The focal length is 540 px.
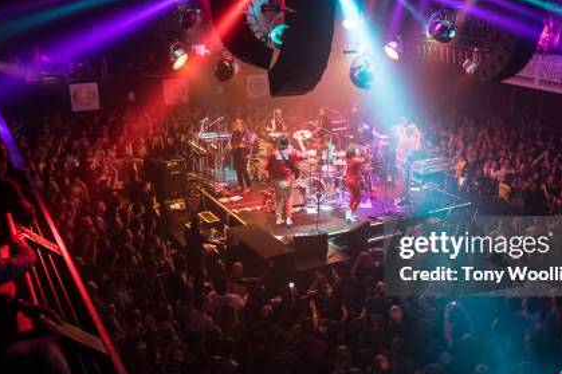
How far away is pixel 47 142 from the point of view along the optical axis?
459 inches

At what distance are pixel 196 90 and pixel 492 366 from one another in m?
14.7

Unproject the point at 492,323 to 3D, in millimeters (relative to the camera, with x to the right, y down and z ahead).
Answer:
(2339, 1507, 5903)

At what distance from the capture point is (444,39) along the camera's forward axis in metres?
9.24

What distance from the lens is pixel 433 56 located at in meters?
18.5

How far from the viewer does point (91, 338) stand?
2.11 m

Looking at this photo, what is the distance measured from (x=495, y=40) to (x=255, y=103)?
44.6 feet

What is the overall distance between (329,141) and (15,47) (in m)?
9.95

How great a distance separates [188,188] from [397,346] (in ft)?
25.4

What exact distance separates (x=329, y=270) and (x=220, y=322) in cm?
347

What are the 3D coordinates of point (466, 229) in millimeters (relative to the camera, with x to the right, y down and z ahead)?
(3206, 741, 9223)

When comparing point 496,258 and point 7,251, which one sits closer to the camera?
point 7,251

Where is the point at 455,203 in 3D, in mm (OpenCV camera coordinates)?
(3737, 343, 11402)

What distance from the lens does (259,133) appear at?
47.9 feet

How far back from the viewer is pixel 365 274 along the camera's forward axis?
22.8 feet

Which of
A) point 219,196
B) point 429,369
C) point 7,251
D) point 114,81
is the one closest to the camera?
point 7,251

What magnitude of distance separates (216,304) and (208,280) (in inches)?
95.7

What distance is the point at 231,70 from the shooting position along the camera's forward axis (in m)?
14.7

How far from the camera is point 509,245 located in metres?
8.69

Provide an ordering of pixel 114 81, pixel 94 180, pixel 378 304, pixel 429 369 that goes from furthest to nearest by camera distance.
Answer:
1. pixel 114 81
2. pixel 94 180
3. pixel 378 304
4. pixel 429 369

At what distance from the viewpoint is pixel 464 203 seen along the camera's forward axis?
36.7ft

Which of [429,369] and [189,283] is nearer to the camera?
[429,369]

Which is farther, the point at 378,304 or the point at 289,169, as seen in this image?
the point at 289,169
